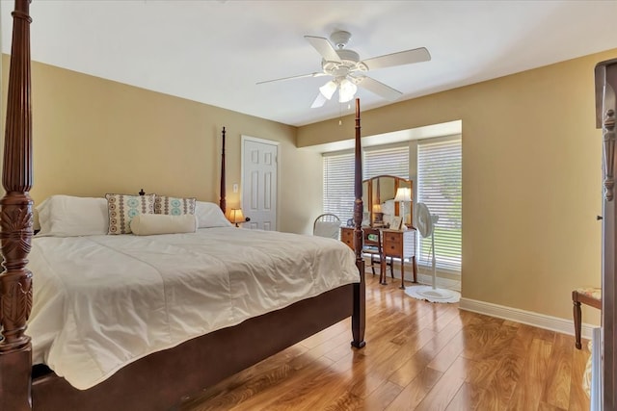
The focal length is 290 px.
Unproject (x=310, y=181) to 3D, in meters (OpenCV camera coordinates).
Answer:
(0.04, -0.43, 5.23)

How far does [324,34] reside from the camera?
217 centimetres

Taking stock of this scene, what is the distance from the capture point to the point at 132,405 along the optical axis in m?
1.15

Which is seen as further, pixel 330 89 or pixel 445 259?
pixel 445 259

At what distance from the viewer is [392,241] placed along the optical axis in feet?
12.8

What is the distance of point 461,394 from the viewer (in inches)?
66.5

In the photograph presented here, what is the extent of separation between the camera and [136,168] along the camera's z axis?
3258 mm

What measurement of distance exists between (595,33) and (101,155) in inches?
173

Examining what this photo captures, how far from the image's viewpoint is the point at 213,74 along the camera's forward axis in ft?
9.54

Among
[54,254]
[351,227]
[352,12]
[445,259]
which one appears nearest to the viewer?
[54,254]

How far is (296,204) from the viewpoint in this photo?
4.99 m

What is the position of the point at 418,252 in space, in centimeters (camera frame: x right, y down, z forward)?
(157, 67, 416)

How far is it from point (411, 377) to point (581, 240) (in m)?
1.94

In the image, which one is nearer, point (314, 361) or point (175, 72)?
point (314, 361)

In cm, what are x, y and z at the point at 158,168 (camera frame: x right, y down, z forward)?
(-176, -43, 343)

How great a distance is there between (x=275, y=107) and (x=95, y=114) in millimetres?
2000

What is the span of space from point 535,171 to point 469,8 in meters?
1.64

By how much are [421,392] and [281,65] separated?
108 inches

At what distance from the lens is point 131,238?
2.36m

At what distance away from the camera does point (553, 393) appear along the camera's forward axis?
1688 mm

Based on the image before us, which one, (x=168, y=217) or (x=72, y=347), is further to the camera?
(x=168, y=217)

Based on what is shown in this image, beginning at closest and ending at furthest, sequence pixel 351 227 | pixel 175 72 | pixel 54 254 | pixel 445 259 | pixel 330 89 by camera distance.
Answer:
pixel 54 254 < pixel 330 89 < pixel 175 72 < pixel 445 259 < pixel 351 227

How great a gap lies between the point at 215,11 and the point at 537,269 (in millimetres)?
3372
